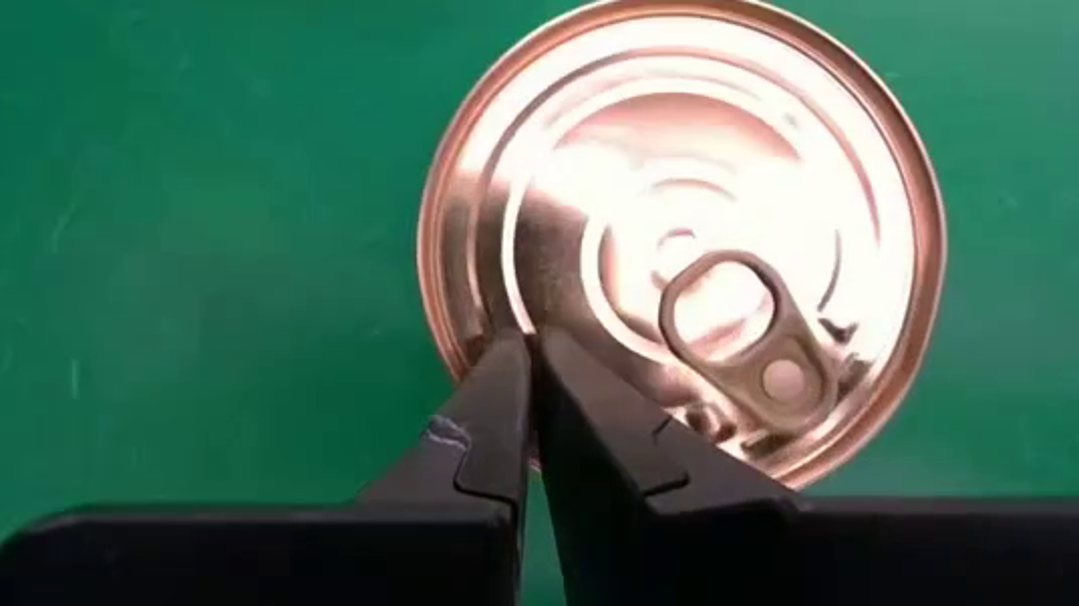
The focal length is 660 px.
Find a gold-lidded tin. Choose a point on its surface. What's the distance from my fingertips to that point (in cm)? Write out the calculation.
Where the fingertips would meet: pixel (543, 368), depth ≈ 10.9 cm
Gold-lidded tin: pixel (681, 192), depth ≈ 13.1 cm
Ahead = object depth − fingertip depth = 13.1 − 10.9 = 2.2 cm
Right of the fingertips ≈ 3.0 cm
Down from the fingertips ≈ -3.1 cm
Distance = √(ahead² + right² + down²) = √(2.2² + 3.0² + (-3.1)²) = 4.8 cm
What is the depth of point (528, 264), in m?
0.13
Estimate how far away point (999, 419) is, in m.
0.14
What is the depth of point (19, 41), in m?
0.16
